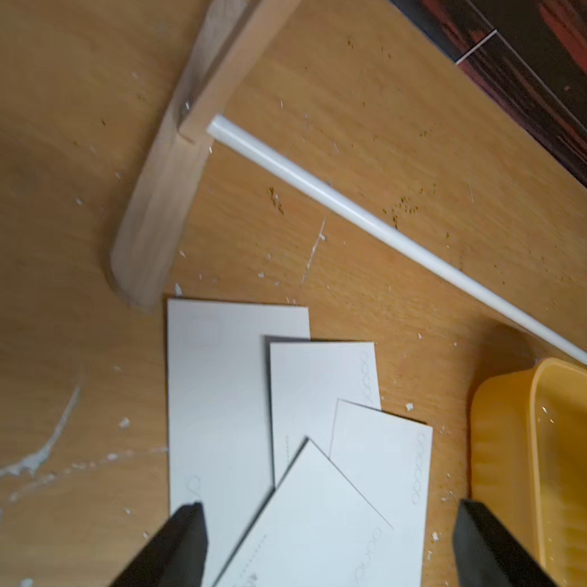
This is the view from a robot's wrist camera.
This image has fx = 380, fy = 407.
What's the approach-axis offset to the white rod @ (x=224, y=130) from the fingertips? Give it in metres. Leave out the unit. 0.205
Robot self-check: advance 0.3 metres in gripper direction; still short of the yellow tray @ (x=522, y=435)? No.
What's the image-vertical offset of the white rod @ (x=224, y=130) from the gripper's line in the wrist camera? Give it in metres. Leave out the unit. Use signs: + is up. +0.070
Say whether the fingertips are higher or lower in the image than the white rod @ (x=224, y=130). Lower.
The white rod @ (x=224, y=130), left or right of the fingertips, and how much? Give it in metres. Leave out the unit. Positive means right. -0.063
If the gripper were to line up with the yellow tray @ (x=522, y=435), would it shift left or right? right
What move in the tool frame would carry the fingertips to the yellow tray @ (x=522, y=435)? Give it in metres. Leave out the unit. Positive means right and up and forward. [+0.144, -0.118, +0.148]
